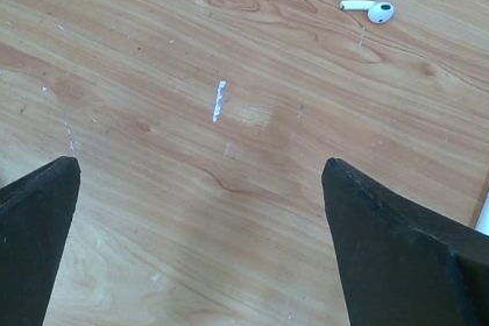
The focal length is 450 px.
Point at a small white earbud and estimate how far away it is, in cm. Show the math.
Pixel: (381, 12)
Edges: (341, 8), (393, 14)
Size in the image = √((393 − 341)² + (14 − 8)²) = 52 px
Physical size ≈ 3.2 cm
Distance from the camera = focal length × physical size / size in the image = 450 × 3.2 / 52 = 27.7 cm
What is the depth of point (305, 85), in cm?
28.1
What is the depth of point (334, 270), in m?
0.252
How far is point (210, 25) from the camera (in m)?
0.288
